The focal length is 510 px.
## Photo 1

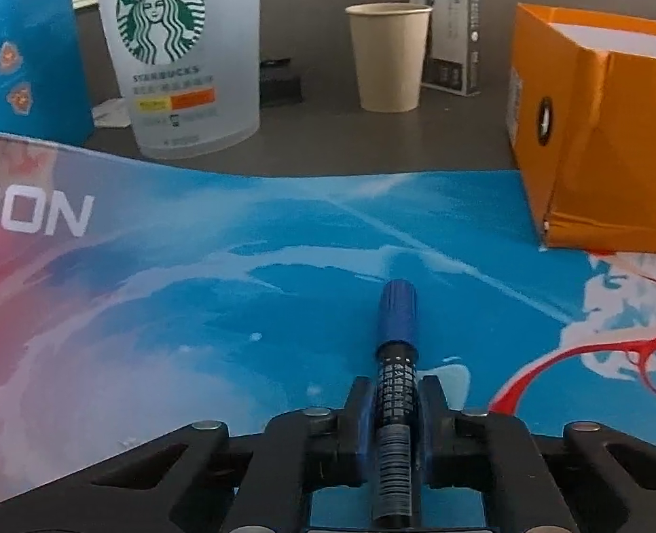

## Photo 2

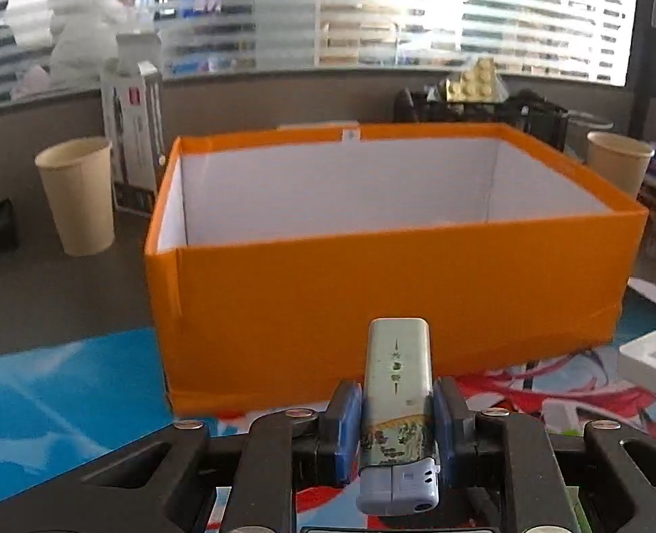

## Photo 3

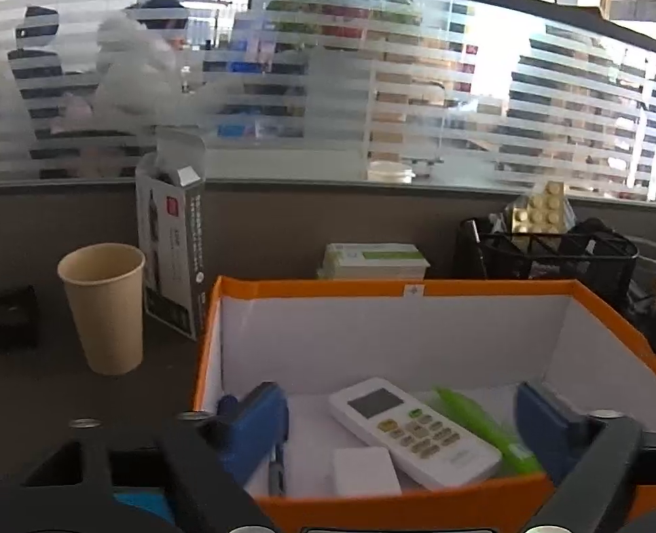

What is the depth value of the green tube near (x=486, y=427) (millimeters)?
About 338 mm.
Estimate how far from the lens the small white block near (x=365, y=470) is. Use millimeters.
About 297 mm.
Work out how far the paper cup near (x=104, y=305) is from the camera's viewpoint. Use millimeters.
About 371 mm.
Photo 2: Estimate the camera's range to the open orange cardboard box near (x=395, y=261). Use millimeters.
About 241 mm.
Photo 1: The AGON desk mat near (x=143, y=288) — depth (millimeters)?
About 243 mm.
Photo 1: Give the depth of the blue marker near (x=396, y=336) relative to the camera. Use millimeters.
About 154 mm.
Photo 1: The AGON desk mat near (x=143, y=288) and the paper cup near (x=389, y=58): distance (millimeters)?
About 285 mm.
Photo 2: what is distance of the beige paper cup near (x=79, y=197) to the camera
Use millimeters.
About 407 mm.
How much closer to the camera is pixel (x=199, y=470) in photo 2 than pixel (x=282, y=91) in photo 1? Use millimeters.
392 mm.
